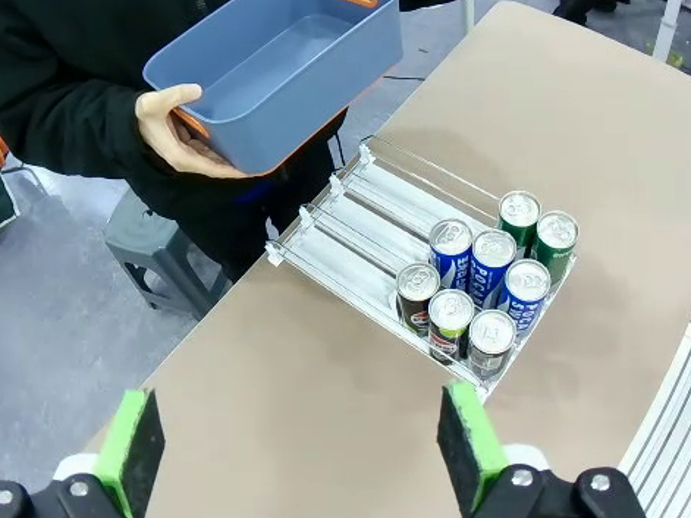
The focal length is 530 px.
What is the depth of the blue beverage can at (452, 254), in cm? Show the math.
Physical size: about 4.3 cm
Opposite edges: (433, 254), (470, 254)
Size in the image = 470 - 433 = 37 px
Depth = focal length * physical size / size in the image = 530 * 4.3 / 37 = 61.6 cm
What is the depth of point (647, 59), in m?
0.846
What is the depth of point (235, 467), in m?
0.647
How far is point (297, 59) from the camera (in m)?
0.666
